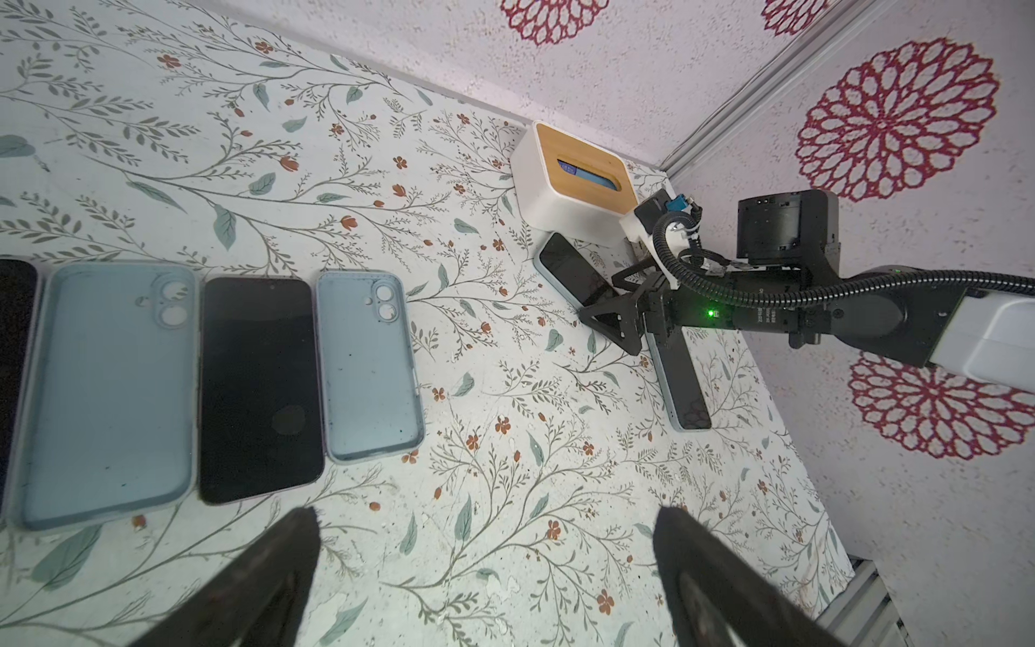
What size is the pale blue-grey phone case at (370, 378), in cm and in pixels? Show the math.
Actual size: about 14.9 cm
Opposite edges: (362, 271), (376, 455)
Apparent size = sqrt((376 - 362)^2 + (455 - 271)^2) = 185 px
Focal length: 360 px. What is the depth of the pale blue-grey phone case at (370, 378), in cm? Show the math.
Distance = focal length * actual size / apparent size = 360 * 14.9 / 185 = 29.0 cm
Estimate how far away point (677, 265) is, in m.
0.356
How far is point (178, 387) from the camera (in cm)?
23.3
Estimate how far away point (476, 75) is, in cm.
53.4
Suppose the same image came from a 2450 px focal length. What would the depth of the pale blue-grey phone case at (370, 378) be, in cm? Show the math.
Distance = focal length * actual size / apparent size = 2450 * 14.9 / 185 = 197.3 cm
